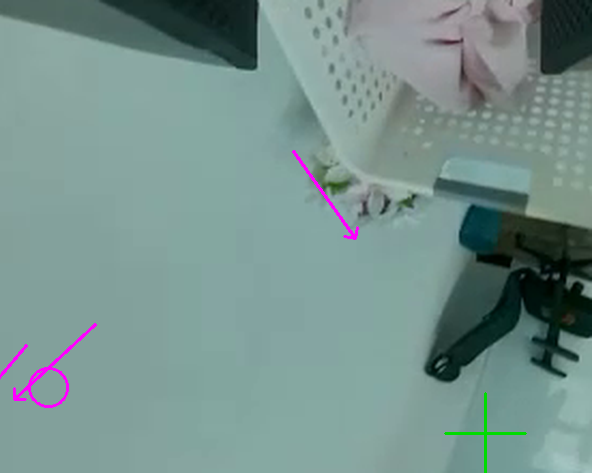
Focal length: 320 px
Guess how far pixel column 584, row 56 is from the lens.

1.8 in

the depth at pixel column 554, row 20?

2.1 in

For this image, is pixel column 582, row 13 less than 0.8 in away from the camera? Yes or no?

No

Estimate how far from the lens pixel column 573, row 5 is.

1.7 in

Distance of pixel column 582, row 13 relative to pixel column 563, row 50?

0.4 in

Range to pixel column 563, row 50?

2.0 in

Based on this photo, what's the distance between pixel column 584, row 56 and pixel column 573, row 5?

0.5 in

